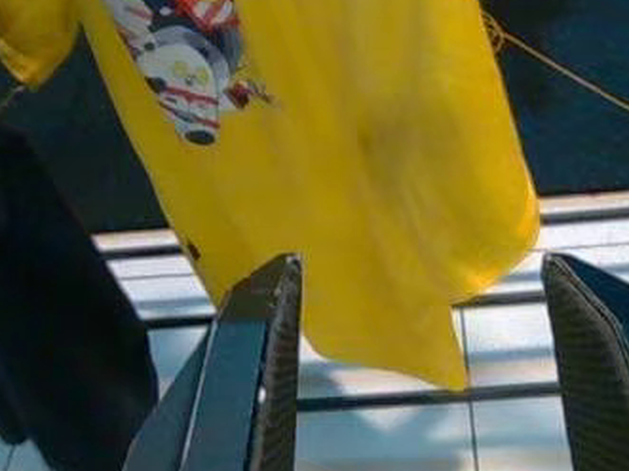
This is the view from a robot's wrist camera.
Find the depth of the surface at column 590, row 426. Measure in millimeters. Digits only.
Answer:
91
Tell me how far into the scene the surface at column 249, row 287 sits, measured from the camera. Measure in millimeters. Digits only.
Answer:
100
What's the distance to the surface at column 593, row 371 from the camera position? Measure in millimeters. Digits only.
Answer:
89
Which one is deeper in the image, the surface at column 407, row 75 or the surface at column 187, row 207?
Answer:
surface at column 187, row 207
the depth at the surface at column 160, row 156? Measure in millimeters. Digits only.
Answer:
577
